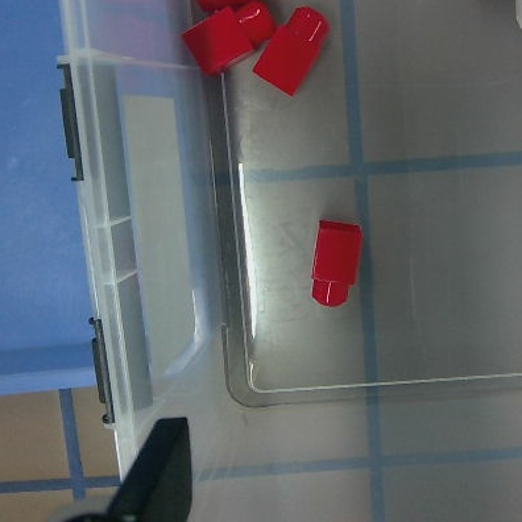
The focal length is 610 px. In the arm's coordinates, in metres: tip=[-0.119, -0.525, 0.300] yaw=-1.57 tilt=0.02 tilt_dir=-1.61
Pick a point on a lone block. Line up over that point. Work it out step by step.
Lone block: at (335, 264)
Spot straight below the gripper: (337, 249)
Gap right in the picture ≈ -0.002 m
Gap up in the picture ≈ -0.010 m
Picture right, in the arm's axes = (cos(yaw), sin(yaw)) = (cos(-1.57), sin(-1.57)) = (0.001, -1.000)
Picture up, in the arm's axes = (-sin(yaw), cos(yaw)) = (1.000, 0.001)
Move = gap right × picture right + gap up × picture up = -0.002 × (0.001, -1.000) + (-0.010) × (1.000, 0.001) = (-0.010, 0.002) m
Goal = tip + move = (-0.119, -0.525) + (-0.010, 0.002) = (-0.129, -0.523) m
Distance to move = √((-0.010)² + 0.002²) = 0.010 m
Already lined up (within 0.02 m)? 0.010 < 0.02, so yes
